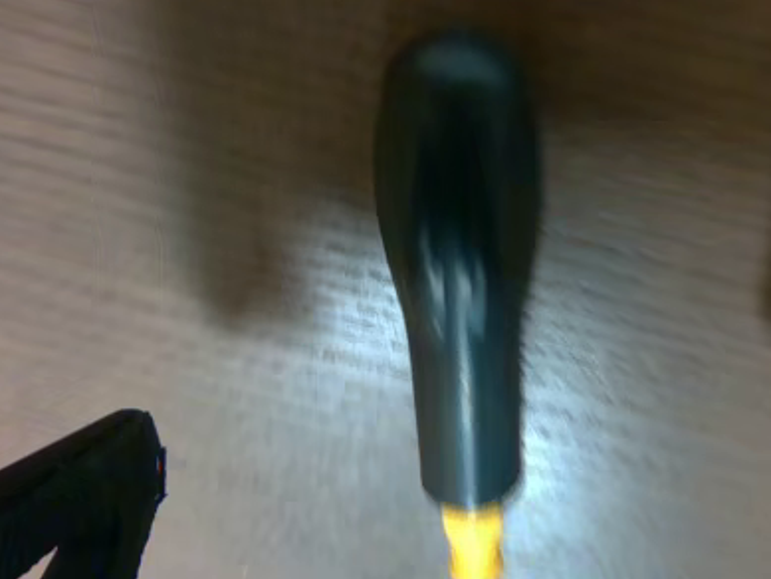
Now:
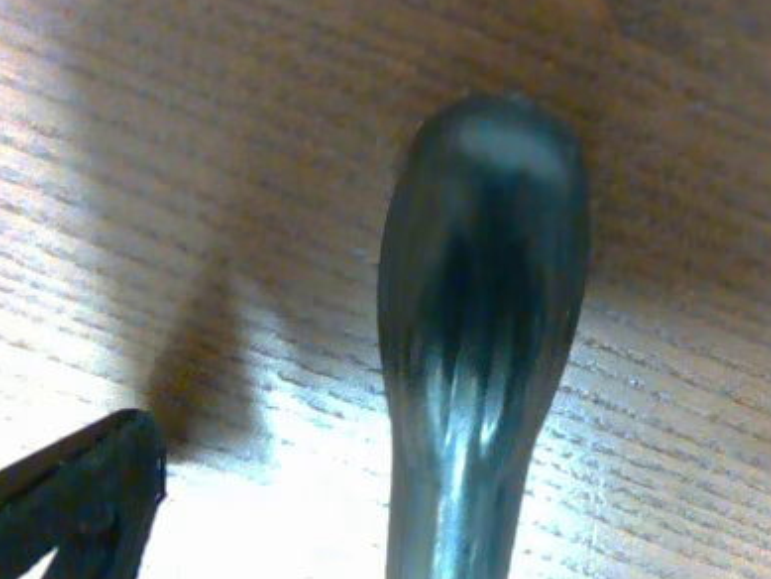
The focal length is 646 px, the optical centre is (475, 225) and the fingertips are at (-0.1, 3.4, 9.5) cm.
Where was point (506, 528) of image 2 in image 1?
[514, 393]
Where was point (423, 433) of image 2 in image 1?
[426, 316]
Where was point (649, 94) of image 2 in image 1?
[579, 14]
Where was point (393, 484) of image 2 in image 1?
[411, 362]
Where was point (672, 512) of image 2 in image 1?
[667, 385]
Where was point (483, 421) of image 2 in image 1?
[474, 301]
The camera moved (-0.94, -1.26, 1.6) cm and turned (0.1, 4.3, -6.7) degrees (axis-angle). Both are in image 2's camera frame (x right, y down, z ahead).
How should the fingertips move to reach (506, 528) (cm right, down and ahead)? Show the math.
Same point in image 1: (514, 393)
Lens distortion: small
Without the rotation = (514, 393) rotated by (-0.1, -4.3, 6.7) degrees = (446, 395)
Disparity in y = 395 - 528 = -133 px
Pixels from centre = 395 - 225 = 170 px
Depth = (focal length * move down - pixels from centre * move ahead) / disparity = (646 * (-1.26) - 170 * 1.6) / (-133) = (-813.96 - 272) / (-133) = -1085.96 / (-133) = 8.2 cm
Right of the camera = (x - centre x) * depth / focal length = (506 - 475) * 8.2 / 646 = 0.4 cm
Down from the camera = (y - centre y) * depth / focal length = (528 - 225) * 8.2 / 646 = 3.8 cm
Offset = (right, down, depth) - fingertips = (0.4, 3.8, 8.2) - (-0.1, 3.4, 9.5) = (0.5, 0.4, -1.3) cm
Between the fingers? yes
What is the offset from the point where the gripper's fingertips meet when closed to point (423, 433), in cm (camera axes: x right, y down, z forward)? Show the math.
Same point in image 1: (426, 316)
Lens distortion: small
Without the rotation = (426, 316) rotated by (-0.1, -4.3, 6.7) degrees = (366, 309)
Disparity in y = 309 - 433 = -124 px
Pixels from centre = 309 - 225 = 84 px
Depth = (focal length * move down - pixels from centre * move ahead) / disparity = (646 * (-1.26) - 84 * 1.6) / (-124) = (-813.96 - 134.4) / (-124) = -948.36 / (-124) = 7.6 cm
Right of the camera = (x - centre x) * depth / focal length = (423 - 475) * 7.6 / 646 = -0.6 cm
Down from the camera = (y - centre y) * depth / focal length = (433 - 225) * 7.6 / 646 = 2.4 cm
Offset = (right, down, depth) - fingertips = (-0.6, 2.4, 7.6) - (-0.1, 3.4, 9.5) = (-0.5, -1.0, -1.9) cm
Between the fingers? maybe
